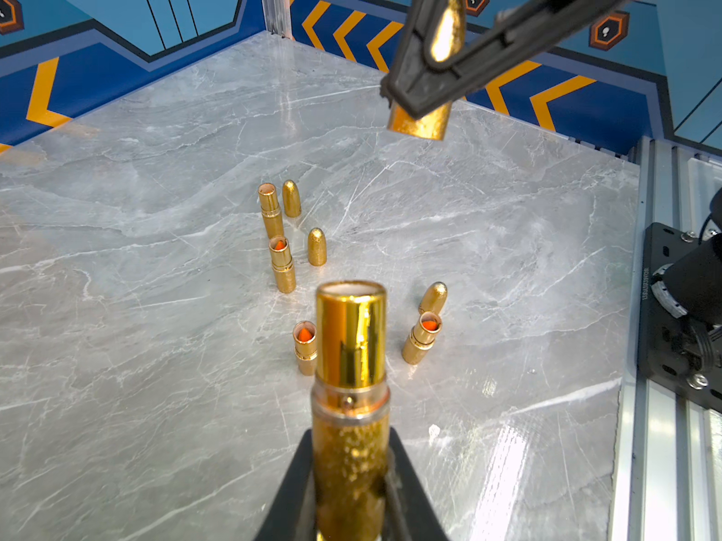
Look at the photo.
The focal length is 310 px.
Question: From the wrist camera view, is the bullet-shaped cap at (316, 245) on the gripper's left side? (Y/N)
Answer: Y

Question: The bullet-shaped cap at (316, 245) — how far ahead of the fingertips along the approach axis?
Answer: 210 millimetres

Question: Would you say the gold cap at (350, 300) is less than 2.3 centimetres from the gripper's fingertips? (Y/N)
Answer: N

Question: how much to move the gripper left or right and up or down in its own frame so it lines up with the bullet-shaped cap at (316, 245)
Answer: left 33 millimetres / down 26 millimetres

